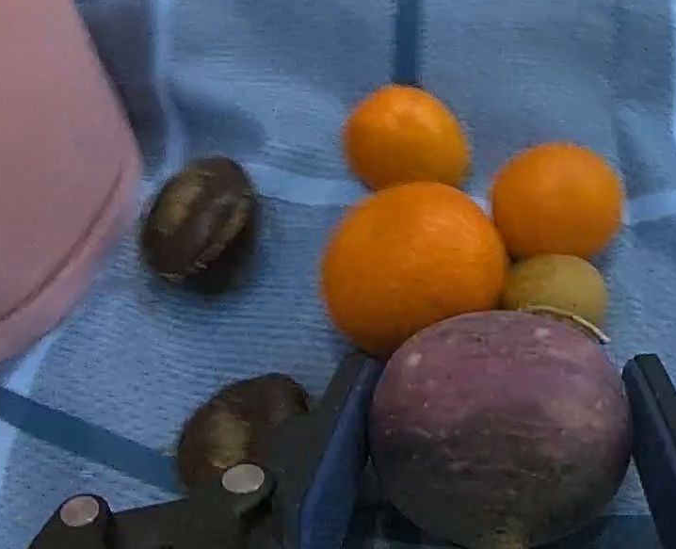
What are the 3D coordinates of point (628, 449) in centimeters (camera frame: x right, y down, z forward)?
(5.0, 3.3, 9.1)

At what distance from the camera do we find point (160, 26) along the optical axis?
0.715 ft

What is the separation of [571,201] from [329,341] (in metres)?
0.077

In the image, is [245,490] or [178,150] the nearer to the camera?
[245,490]

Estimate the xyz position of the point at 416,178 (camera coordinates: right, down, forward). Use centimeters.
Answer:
(2.4, -3.0, 17.7)

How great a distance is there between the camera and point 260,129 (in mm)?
204

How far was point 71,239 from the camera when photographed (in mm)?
183

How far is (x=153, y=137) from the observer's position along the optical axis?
232 millimetres

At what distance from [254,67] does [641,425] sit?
0.182 m

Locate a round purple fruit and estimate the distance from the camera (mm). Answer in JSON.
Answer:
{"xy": [501, 427], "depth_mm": 88}

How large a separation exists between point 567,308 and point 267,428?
76mm

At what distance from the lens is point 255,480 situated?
0.277 ft

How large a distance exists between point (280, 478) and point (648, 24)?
0.188 m

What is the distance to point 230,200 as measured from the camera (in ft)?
0.554

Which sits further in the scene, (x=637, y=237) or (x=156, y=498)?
(x=637, y=237)

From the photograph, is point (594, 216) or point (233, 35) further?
point (233, 35)

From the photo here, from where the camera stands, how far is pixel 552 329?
97mm

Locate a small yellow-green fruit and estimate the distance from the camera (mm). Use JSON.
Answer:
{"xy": [553, 291], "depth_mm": 134}

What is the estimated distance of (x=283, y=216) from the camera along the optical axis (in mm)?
191
